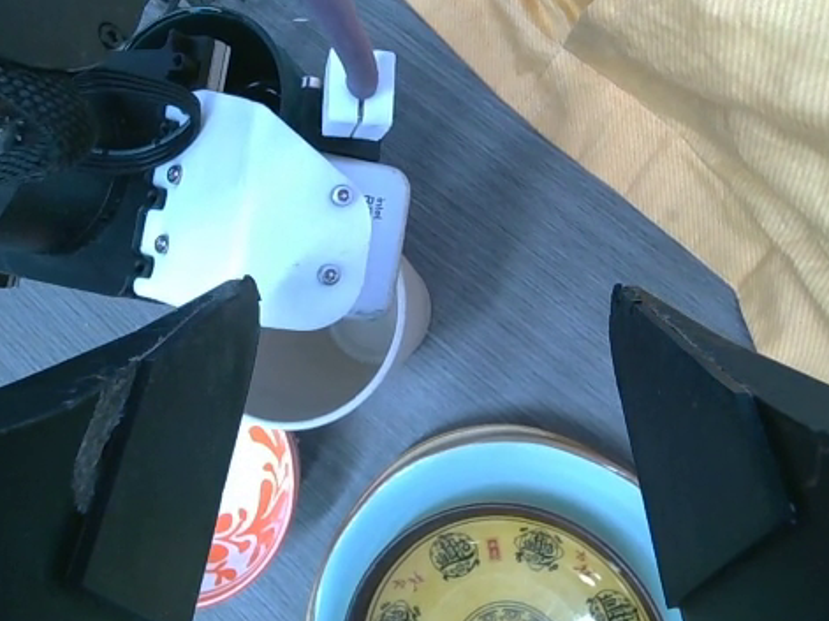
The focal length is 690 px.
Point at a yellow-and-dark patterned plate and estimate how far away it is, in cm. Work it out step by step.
Pixel: (484, 570)
Opposite edges: (368, 572), (630, 572)
Size in the image = 630 - 368 = 262 px
True size ≈ 11.9 cm
Distance from the camera = focal length · true size / size in the image = 690 · 11.9 / 262 = 31.3 cm
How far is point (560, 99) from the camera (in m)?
0.359
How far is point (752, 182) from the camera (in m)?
0.302
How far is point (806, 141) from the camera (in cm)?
25.0
